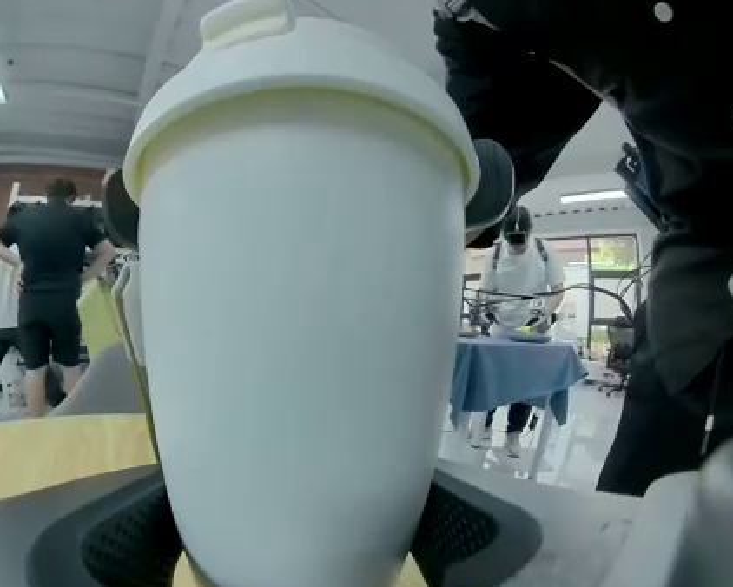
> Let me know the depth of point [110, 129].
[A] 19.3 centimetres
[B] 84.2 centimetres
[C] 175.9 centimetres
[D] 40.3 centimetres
[C]
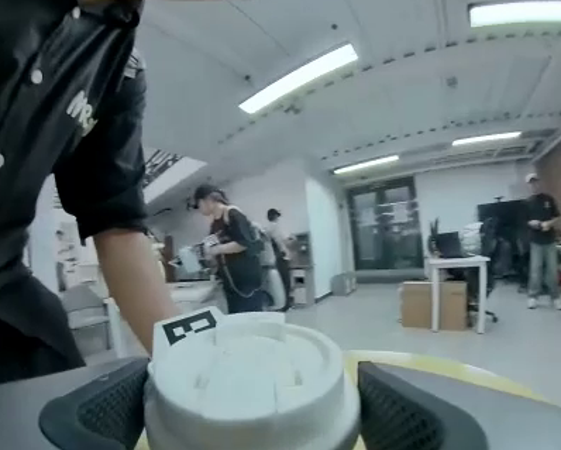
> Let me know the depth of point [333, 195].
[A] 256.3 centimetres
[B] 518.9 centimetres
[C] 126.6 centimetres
[B]
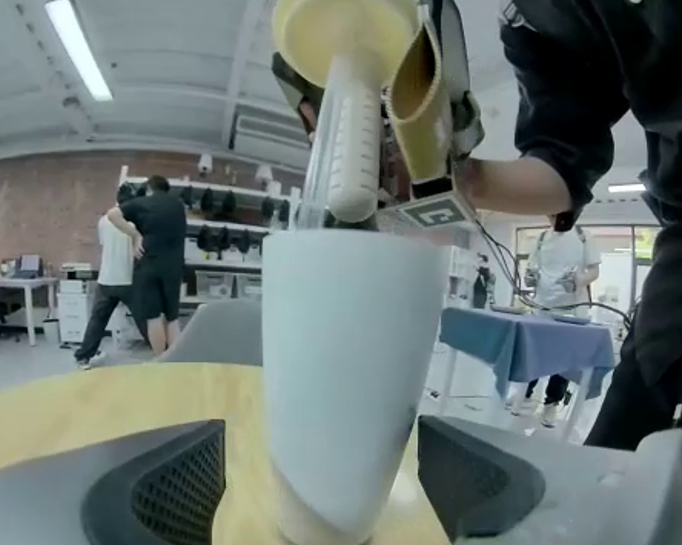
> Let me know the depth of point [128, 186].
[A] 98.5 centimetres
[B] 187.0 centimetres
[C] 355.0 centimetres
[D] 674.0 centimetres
[B]
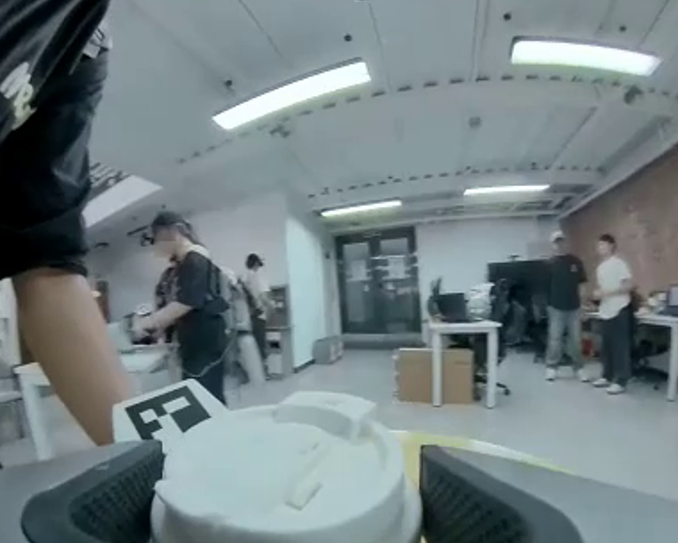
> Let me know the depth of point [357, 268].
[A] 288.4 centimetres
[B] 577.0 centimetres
[B]
